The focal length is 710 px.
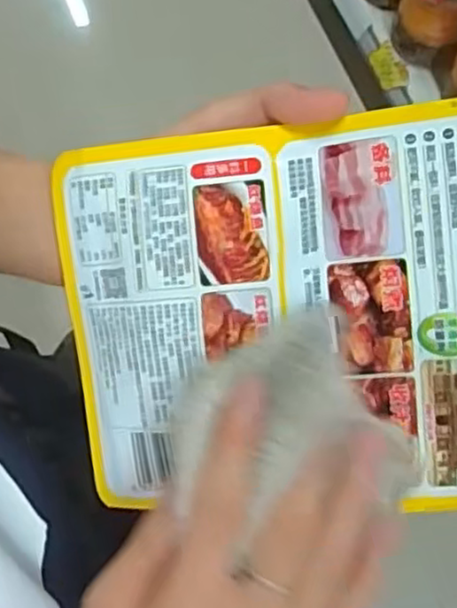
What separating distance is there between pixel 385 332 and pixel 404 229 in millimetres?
37

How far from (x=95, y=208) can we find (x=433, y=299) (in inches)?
5.21

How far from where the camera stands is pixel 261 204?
0.264m

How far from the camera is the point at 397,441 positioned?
260 mm

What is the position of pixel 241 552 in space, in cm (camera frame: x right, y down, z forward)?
(0.4, 8.4, 24.0)

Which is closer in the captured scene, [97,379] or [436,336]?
[436,336]

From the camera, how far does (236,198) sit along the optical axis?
264 mm

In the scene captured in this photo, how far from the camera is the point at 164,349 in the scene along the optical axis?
0.895ft

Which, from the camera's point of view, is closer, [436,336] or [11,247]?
[436,336]

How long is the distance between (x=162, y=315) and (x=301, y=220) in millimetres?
64

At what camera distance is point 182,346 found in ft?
0.887

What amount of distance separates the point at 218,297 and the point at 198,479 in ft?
0.221

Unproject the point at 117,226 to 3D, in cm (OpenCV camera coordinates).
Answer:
(-4.3, -3.0, 27.4)

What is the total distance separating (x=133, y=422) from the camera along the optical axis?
283 mm

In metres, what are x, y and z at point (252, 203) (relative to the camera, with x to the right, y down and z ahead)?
(0.009, -0.038, 0.263)

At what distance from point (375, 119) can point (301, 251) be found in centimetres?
5.4

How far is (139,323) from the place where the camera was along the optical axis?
274 mm

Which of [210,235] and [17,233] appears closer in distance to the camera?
[210,235]

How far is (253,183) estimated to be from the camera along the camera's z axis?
264mm

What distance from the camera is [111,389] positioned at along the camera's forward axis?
0.287 meters

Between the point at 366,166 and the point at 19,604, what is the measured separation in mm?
224
